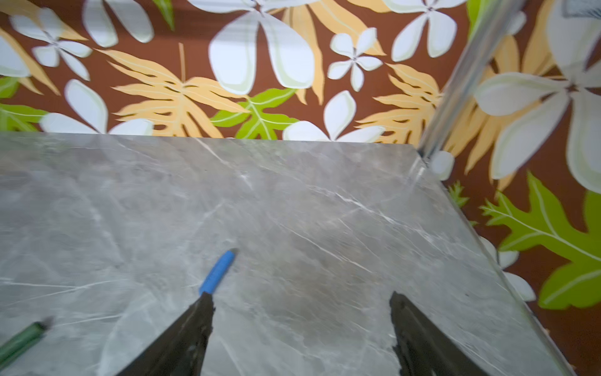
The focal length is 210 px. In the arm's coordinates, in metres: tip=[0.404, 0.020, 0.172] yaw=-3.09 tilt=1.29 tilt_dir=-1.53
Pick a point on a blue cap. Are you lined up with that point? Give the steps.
Blue cap: at (217, 277)
Where the gripper would land if lowered straight down: (291, 373)
Offset right in the picture ≈ -0.091 m
Offset up in the picture ≈ 0.082 m
Picture right, in the arm's axes = (cos(yaw), sin(yaw)) = (cos(-3.09), sin(-3.09)) = (-0.999, -0.052)
Picture up, in the arm's axes = (-sin(yaw), cos(yaw)) = (0.052, -0.999)
Move = offset right × picture right + offset up × picture up = -0.091 × (-0.999, -0.052) + 0.082 × (0.052, -0.999) = (0.095, -0.077) m
Target = tip + move = (0.404, 0.020) + (0.095, -0.077) = (0.499, -0.057) m
Length of the move = √(0.095² + (-0.077)²) = 0.122 m
Lined up (within 0.02 m)? 0.122 ≥ 0.02, so no
